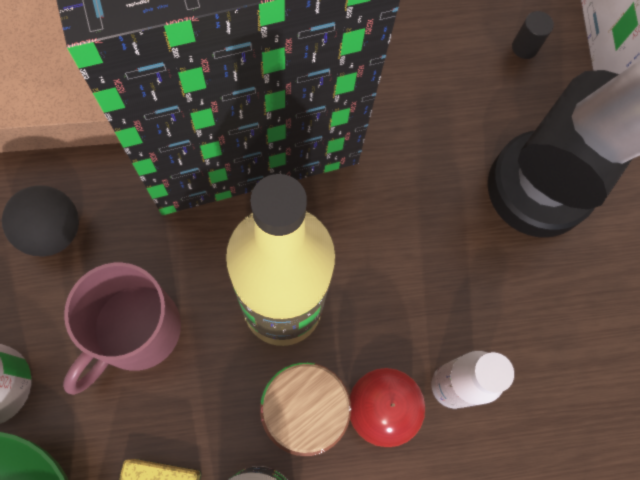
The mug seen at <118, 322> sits 0.627m from the camera.
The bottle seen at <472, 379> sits 0.514m from the camera.
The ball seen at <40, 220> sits 0.591m from the camera.
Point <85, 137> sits 0.663m from the camera.
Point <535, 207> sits 0.647m from the camera.
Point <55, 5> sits 0.668m from the camera.
